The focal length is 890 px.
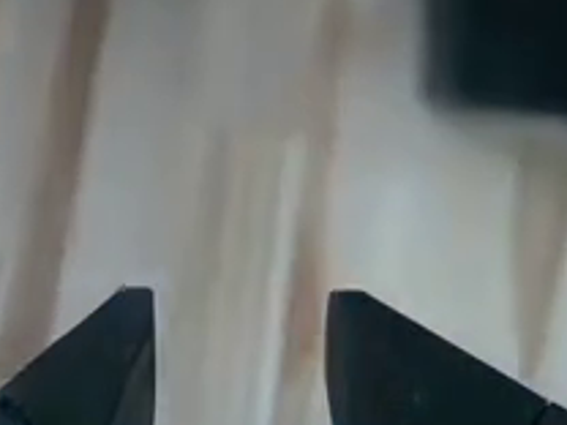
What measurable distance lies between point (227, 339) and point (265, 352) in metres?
0.016

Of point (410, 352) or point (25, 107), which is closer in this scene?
point (410, 352)

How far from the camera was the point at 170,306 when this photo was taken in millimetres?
343

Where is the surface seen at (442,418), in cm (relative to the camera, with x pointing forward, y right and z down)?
(7.5, 1.3, 1.7)

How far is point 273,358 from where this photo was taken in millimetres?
353

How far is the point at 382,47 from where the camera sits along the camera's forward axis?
1.265 ft

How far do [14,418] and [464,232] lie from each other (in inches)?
13.07

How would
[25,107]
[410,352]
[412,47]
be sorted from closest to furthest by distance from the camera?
[410,352]
[25,107]
[412,47]

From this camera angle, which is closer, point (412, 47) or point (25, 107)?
point (25, 107)

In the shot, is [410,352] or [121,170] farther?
[121,170]

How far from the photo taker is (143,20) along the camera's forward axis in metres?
0.354

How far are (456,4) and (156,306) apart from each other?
16.8 centimetres

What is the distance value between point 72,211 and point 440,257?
15.4 centimetres

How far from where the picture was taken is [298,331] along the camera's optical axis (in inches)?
14.08

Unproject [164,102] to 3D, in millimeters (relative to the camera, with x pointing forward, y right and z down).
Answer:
(352, -48, -45)

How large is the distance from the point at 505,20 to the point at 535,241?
98 millimetres

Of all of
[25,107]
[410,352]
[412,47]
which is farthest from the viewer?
[412,47]

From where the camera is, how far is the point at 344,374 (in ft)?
0.320

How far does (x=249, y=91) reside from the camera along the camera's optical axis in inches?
14.33

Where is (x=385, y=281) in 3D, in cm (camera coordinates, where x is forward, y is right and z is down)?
(37.2, 4.1, 2.8)

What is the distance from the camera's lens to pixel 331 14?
38.0cm

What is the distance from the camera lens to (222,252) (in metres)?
0.352

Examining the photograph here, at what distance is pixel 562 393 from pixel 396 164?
11.9cm
